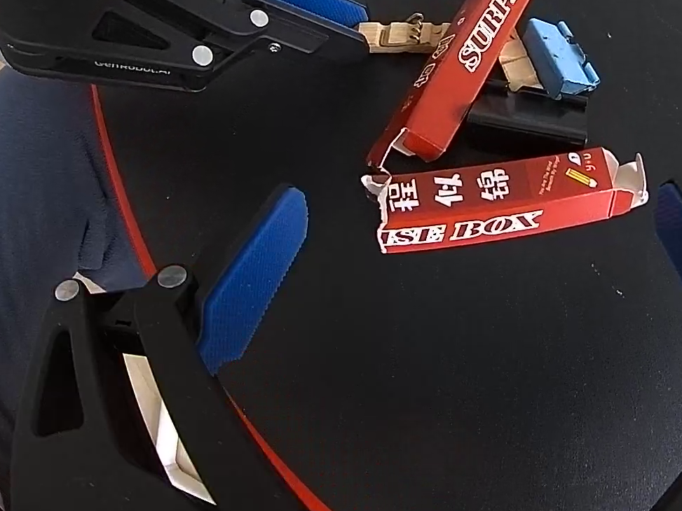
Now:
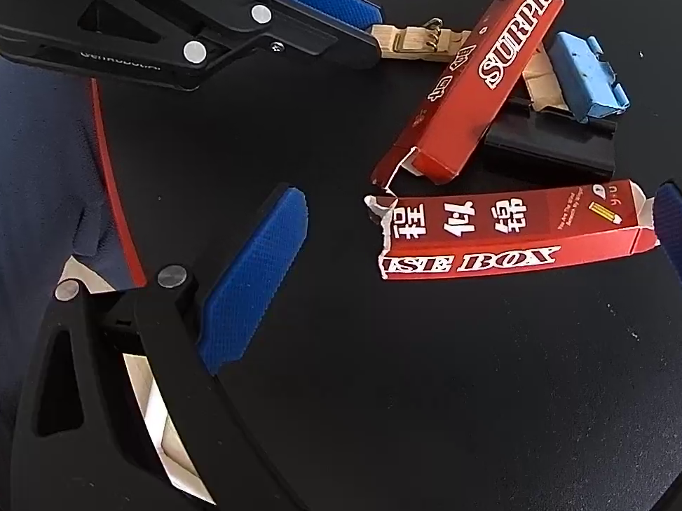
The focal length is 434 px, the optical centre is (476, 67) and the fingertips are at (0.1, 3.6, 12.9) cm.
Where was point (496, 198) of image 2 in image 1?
[481, 169]
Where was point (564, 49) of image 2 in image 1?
[536, 33]
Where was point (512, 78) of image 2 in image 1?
[489, 62]
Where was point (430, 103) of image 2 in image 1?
[415, 89]
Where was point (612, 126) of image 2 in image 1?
[584, 101]
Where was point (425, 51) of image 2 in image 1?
[409, 43]
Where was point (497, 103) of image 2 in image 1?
[476, 84]
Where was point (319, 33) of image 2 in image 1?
[312, 33]
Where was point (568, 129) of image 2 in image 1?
[543, 105]
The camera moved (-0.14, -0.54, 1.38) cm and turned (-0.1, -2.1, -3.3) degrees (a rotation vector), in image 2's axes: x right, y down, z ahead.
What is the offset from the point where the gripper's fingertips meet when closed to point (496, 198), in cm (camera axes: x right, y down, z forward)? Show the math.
Match in image 1: (481, 169)
Lens distortion: too large to triangulate
Depth ≈ 11.9 cm
Right of the camera = (x - centre x) × depth / focal length = (496 - 476) × 11.9 / 434 = 0.5 cm
Down from the camera = (y - centre y) × depth / focal length = (198 - 67) × 11.9 / 434 = 3.6 cm
Offset = (right, down, depth) - fingertips = (0.5, 3.6, 11.9) - (0.1, 3.6, 12.9) = (0.4, 0.0, -1.0) cm
Would the fingertips close on that exact spot? yes
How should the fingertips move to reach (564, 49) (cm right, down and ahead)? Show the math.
Match in image 1: (536, 33)
Lens distortion: small
With the camera's turn undone = (536, 33) rotated by (0.1, 2.1, 3.3) degrees = (554, 36)
Parallax in y = 36 - 49 = -13 px
Pixels from centre = 36 - 67 = -31 px
Depth = (focal length × move down - pixels from centre × move ahead) / parallax = (434 × (-0.54) - (-31) × 1.38) / (-13) = (-234.36 - (-42.78)) / (-13) = -191.58 / (-13) = 14.7 cm
Right of the camera = (x - centre x) × depth / focal length = (564 - 476) × 14.7 / 434 = 3.0 cm
Down from the camera = (y - centre y) × depth / focal length = (49 - 67) × 14.7 / 434 = -0.6 cm
Offset = (right, down, depth) - fingertips = (3.0, -0.6, 14.7) - (0.1, 3.6, 12.9) = (2.9, -4.2, 1.8) cm
Would the fingertips close on that exact spot? no
